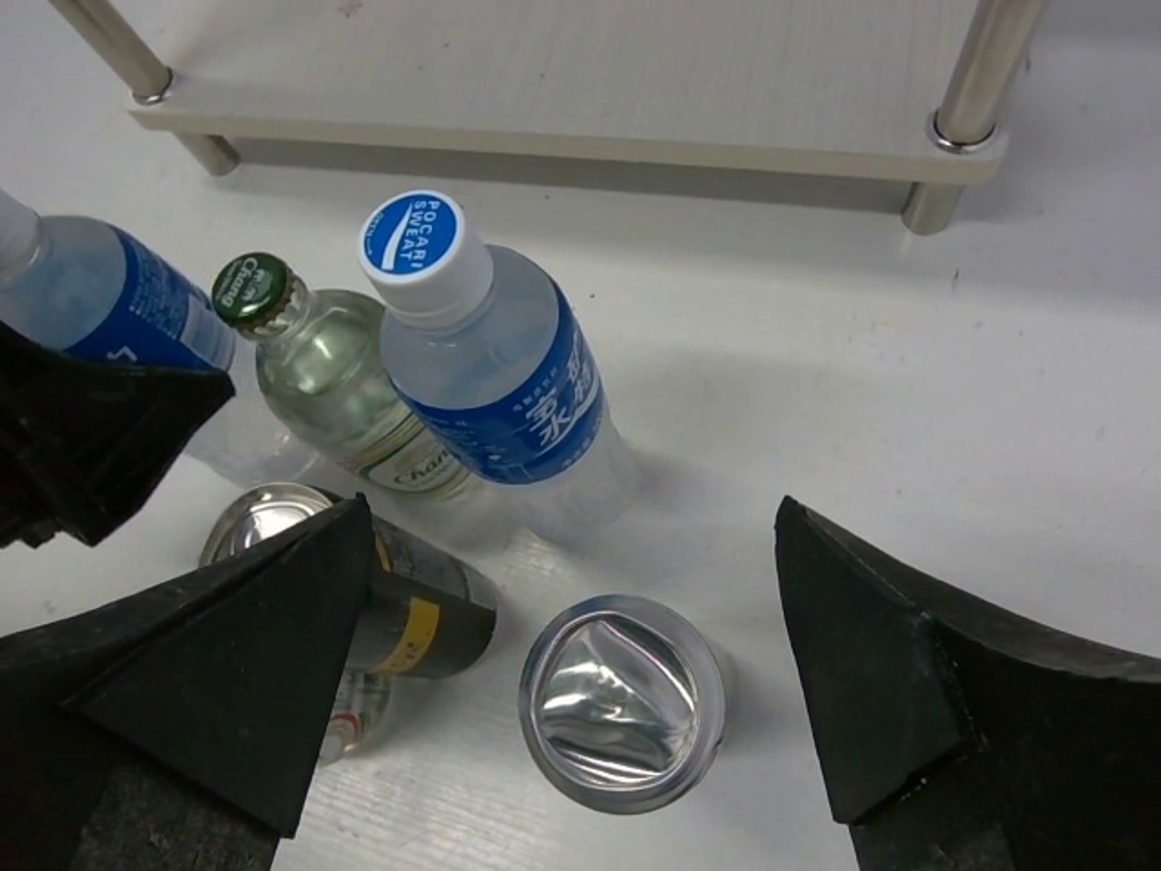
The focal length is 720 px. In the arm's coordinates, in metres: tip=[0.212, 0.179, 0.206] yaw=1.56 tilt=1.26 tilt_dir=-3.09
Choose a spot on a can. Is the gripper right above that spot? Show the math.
Can: pixel (429, 612)
Spot straight below the gripper: (669, 627)
Gap right in the picture ≈ -0.081 m
Gap up in the picture ≈ -0.004 m
Picture right, in the arm's axes = (cos(yaw), sin(yaw)) = (cos(1.56), sin(1.56)) = (0.011, 1.000)
Picture up, in the arm's axes = (-sin(yaw), cos(yaw)) = (-1.000, 0.011)
Move = gap right × picture right + gap up × picture up = -0.081 × (0.011, 1.000) + (-0.004) × (-1.000, 0.011) = (0.003, -0.081) m
New position = tip + move = (0.212, 0.179) + (0.003, -0.081) = (0.215, 0.098) m
Length of the move = √(0.003² + (-0.081)²) = 0.081 m
Lined up (within 0.02 m)? 0.081 ≥ 0.02, so no
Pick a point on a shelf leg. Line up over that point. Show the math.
Shelf leg: pixel (993, 53)
Spot straight below the gripper: (669, 627)
Gap right in the picture ≈ 0.147 m
Gap up in the picture ≈ 0.208 m
Picture right, in the arm's axes = (cos(yaw), sin(yaw)) = (cos(1.56), sin(1.56)) = (0.011, 1.000)
Picture up, in the arm's axes = (-sin(yaw), cos(yaw)) = (-1.000, 0.011)
Move = gap right × picture right + gap up × picture up = 0.147 × (0.011, 1.000) + 0.208 × (-1.000, 0.011) = (-0.206, 0.149) m
New position = tip + move = (0.212, 0.179) + (-0.206, 0.149) = (0.006, 0.328) m
Length of the move = √((-0.206)² + 0.149²) = 0.254 m
Lined up before moving (within 0.02 m)? 0.254 ≥ 0.02, so no
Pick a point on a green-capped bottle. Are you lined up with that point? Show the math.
Green-capped bottle: pixel (323, 381)
Spot straight below the gripper: (669, 627)
Gap right in the picture ≈ -0.112 m
Gap up in the picture ≈ 0.075 m
Picture right, in the arm's axes = (cos(yaw), sin(yaw)) = (cos(1.56), sin(1.56)) = (0.011, 1.000)
Picture up, in the arm's axes = (-sin(yaw), cos(yaw)) = (-1.000, 0.011)
Move = gap right × picture right + gap up × picture up = -0.112 × (0.011, 1.000) + 0.075 × (-1.000, 0.011) = (-0.076, -0.111) m
New position = tip + move = (0.212, 0.179) + (-0.076, -0.111) = (0.136, 0.068) m
Length of the move = √((-0.076)² + (-0.111)²) = 0.135 m
Lined up (within 0.02 m)? 0.135 ≥ 0.02, so no
